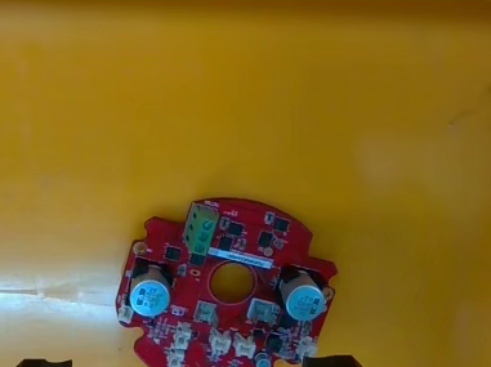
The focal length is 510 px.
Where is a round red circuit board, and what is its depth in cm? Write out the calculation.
Position in the image: (224, 295)
Endpoints: (127, 262), (321, 327)
Size in the image = √((321 - 127)² + (327 - 262)²) = 205 px
True size ≈ 9.1 cm
Distance from the camera = focal length · true size / size in the image = 510 · 9.1 / 205 = 22.6 cm
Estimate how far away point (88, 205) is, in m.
0.211
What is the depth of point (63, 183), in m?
0.208
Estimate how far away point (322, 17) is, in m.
0.187
